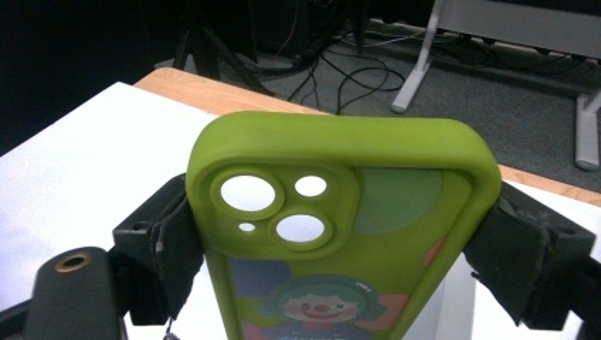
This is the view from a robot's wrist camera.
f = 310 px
Ranking the surface at <427, 89> and the surface at <31, 213> by depth, the farther comes out as the surface at <427, 89>.
The segment joining the surface at <510, 214> and the surface at <427, 89> has a length of 165.6 centimetres.
Along the camera's viewing axis, the surface at <262, 173> is 7.0 centimetres out.
Going straight from the surface at <118, 112> to the surface at <376, 155> covers 51.2 centimetres.
The photo places the surface at <376, 155> at a depth of 6.6 centimetres.
As the crow flies, the surface at <142, 320> to the surface at <31, 213> is 39.8 centimetres.
The estimated depth of the surface at <118, 112> from the camera is 47.4 centimetres.
The camera depth at the surface at <510, 214> is 6.9 centimetres.
